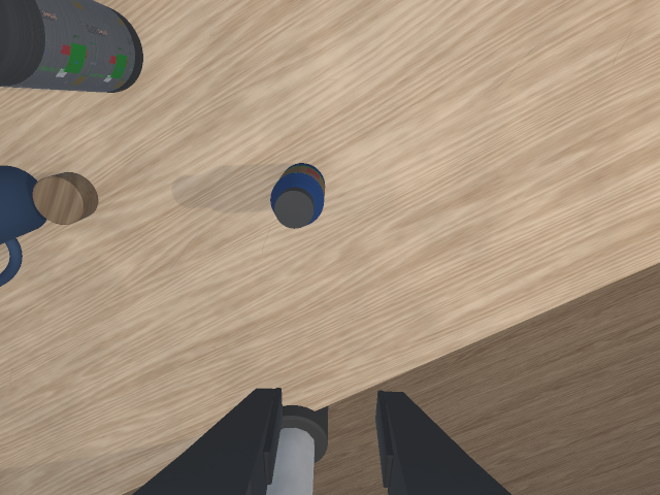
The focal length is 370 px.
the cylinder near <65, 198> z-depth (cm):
34.9
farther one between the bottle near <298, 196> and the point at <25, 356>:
point at <25, 356>
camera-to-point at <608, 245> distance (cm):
39.2
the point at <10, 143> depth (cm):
35.7
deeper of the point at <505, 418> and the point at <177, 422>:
point at <505, 418>
